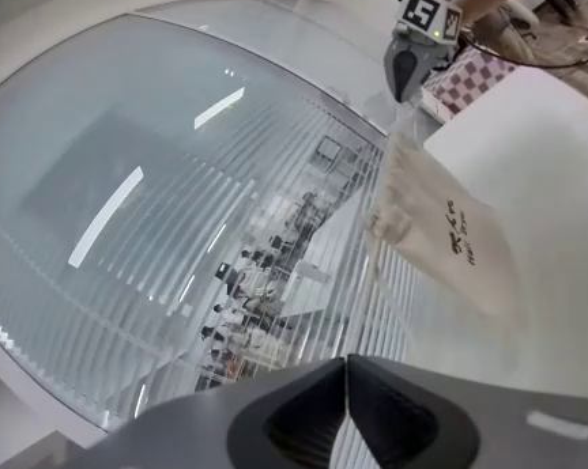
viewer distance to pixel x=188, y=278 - 36 cm.
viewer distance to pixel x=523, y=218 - 26 cm.
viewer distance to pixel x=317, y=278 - 44 cm.
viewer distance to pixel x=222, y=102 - 54 cm.
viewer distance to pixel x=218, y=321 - 35 cm.
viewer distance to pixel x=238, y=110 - 55 cm.
